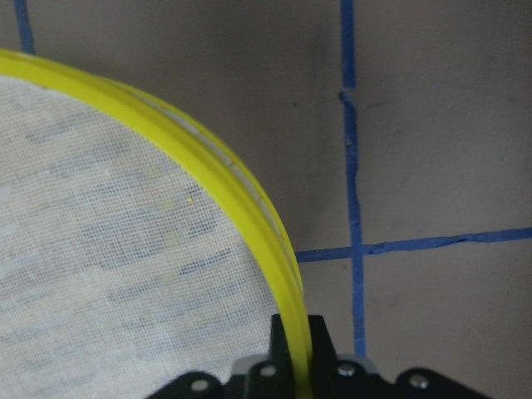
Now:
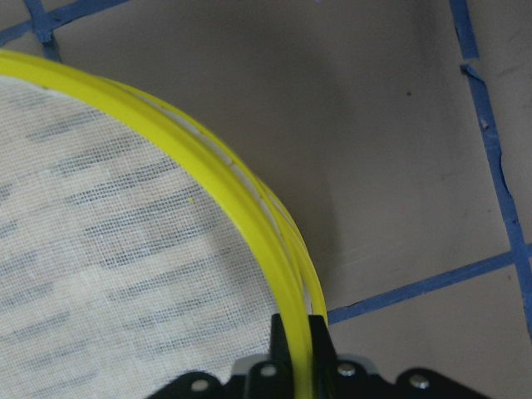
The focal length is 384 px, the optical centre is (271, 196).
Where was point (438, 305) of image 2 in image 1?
hidden
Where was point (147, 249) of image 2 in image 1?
moved
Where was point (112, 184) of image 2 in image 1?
moved
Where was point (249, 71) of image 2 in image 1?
[172, 53]
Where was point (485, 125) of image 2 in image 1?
[349, 143]
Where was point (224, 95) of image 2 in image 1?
[147, 67]
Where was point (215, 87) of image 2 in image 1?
[142, 59]
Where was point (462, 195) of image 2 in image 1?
[321, 194]
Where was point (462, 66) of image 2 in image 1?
[340, 93]
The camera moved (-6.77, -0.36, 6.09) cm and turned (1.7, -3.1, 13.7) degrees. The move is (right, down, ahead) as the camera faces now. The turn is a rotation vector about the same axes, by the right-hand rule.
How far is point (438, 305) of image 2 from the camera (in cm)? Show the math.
Match in image 1: hidden, so can't triangulate
Depth by eye ≈ 26.2 cm
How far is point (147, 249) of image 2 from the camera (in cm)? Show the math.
Match in image 1: it moved, so can't triangulate
Depth by eye ≈ 15.3 cm
